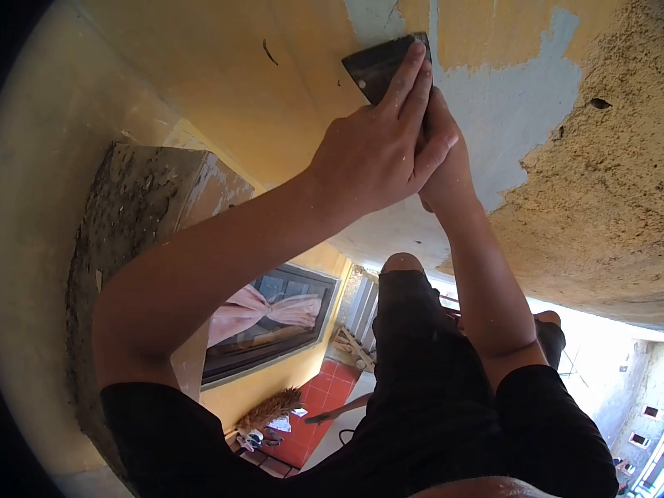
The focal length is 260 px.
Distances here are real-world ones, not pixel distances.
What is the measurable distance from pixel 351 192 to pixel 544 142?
243 mm

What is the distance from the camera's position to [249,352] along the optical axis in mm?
1211

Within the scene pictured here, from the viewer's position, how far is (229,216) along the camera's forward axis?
7.08 inches

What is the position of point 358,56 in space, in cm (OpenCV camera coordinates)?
(1.9, -18.0, 18.8)

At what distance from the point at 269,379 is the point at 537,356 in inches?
53.25

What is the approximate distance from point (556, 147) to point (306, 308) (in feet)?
6.217

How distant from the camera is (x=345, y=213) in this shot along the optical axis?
0.191 meters

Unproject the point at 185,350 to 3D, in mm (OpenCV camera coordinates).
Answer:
(-186, 125, 262)

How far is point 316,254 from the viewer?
4.918 feet

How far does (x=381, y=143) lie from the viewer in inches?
6.90

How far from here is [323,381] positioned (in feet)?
7.629

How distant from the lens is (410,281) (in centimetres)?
58.5

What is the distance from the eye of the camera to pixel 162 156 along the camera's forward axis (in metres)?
0.254

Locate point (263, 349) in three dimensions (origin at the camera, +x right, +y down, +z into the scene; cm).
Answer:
(-40.2, 57.2, 135.5)

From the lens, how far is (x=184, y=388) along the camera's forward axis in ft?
0.854

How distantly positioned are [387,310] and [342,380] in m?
2.073

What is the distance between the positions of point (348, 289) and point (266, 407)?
1437 millimetres
